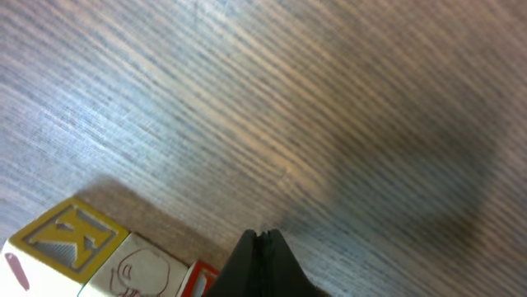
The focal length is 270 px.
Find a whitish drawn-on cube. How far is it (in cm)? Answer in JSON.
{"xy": [58, 251], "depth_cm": 9.6}
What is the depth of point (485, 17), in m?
0.076
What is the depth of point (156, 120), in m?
0.099
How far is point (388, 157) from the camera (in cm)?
9.4
